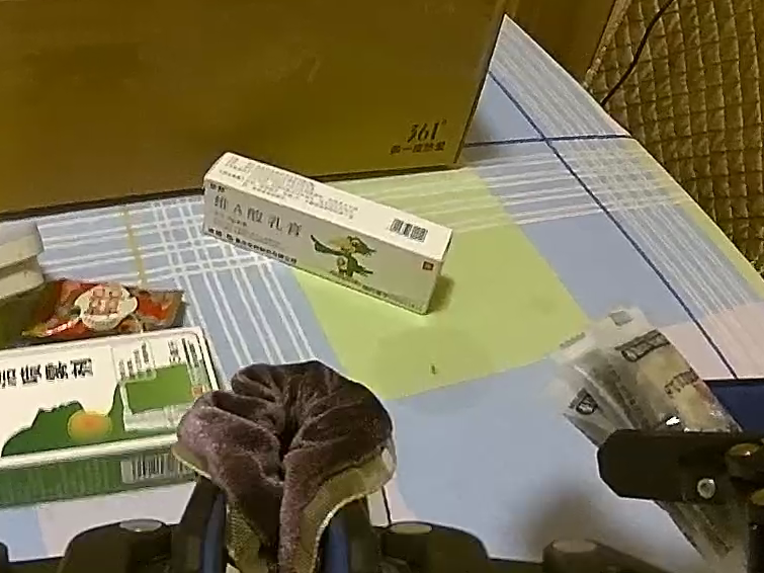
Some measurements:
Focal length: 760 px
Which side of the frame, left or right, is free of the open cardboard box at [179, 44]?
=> right
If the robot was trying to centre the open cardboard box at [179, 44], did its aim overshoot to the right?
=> yes
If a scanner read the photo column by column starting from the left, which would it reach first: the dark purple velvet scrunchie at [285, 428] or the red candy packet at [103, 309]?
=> the red candy packet
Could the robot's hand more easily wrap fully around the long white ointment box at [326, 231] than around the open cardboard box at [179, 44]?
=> yes
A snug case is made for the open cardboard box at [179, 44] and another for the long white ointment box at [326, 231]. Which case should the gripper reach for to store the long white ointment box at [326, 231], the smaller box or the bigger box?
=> the smaller box
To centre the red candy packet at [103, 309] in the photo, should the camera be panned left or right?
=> left
